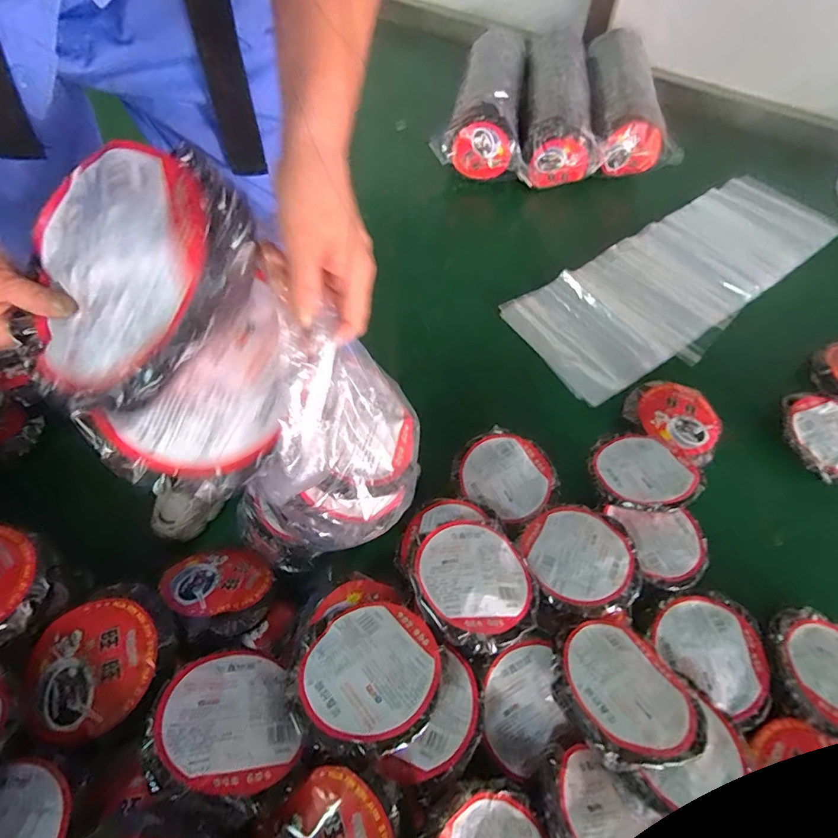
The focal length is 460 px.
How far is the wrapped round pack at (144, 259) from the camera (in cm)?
28.2
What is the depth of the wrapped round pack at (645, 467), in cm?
76.3
